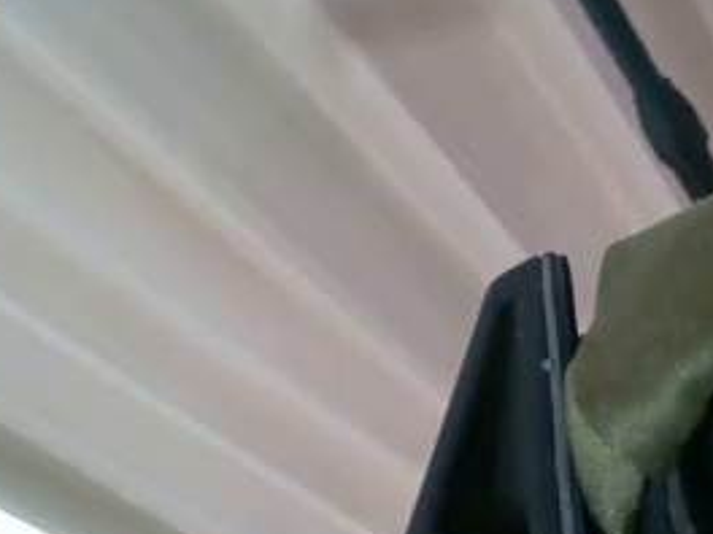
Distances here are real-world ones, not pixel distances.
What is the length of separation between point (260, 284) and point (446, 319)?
0.668ft

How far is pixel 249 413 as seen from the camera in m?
1.154

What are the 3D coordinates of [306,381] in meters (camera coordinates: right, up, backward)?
(-0.056, -0.140, -1.092)

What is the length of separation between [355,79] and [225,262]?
0.919ft

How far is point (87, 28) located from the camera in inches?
31.05

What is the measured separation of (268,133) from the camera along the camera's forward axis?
828mm

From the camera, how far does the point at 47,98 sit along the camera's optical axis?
0.845 metres

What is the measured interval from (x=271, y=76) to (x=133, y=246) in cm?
28.0

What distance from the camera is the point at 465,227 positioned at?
87.3 cm

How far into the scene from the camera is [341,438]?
3.846 ft

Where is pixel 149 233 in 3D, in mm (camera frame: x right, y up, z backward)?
(-202, 33, -943)

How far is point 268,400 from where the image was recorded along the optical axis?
3.706 feet

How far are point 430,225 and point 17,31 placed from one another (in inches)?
15.31

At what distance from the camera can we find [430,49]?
733mm

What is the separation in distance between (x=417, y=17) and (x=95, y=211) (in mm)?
403

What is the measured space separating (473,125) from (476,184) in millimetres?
70

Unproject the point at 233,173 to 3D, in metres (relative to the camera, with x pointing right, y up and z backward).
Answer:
(-0.110, 0.087, -0.872)

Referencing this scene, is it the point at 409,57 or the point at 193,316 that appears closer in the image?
the point at 409,57

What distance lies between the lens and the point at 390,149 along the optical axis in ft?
2.678

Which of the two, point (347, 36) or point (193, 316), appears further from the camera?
point (193, 316)
